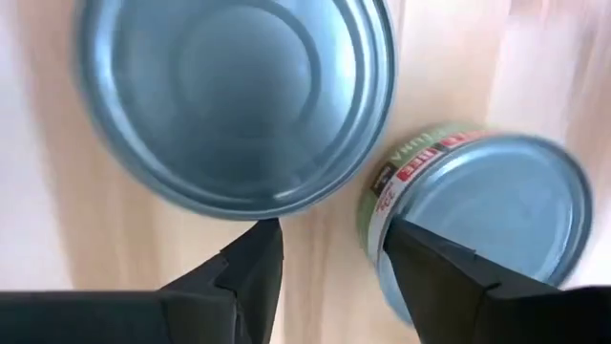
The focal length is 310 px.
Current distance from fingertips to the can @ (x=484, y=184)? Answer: 2.0 in.
